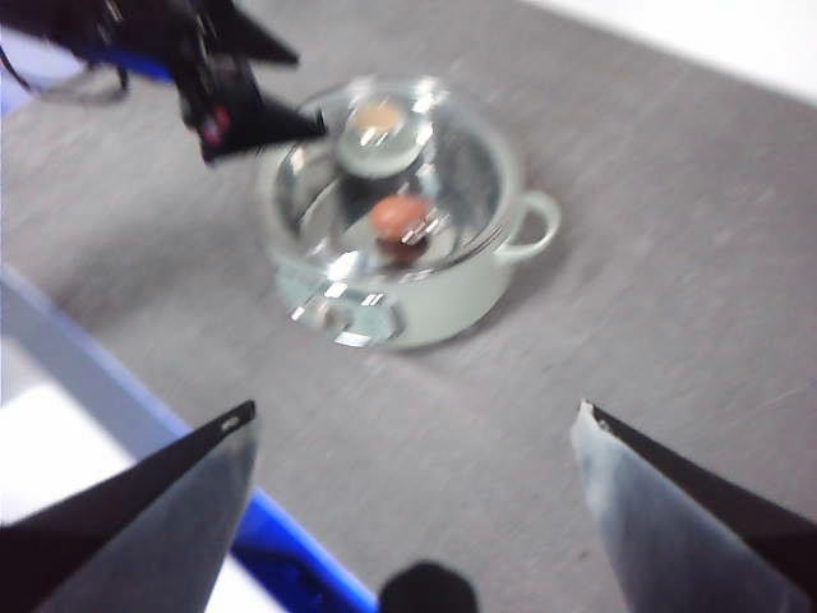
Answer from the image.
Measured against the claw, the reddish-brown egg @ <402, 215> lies left.
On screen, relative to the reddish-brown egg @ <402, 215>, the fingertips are lower.
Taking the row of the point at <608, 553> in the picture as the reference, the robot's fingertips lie above it.
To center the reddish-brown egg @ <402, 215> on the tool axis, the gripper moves 14 millimetres to the left and 45 millimetres down.
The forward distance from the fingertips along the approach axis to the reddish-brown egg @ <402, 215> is 419 millimetres.
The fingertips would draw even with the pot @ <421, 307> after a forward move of 328 millimetres.
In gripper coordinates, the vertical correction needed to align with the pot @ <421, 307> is 102 millimetres down.
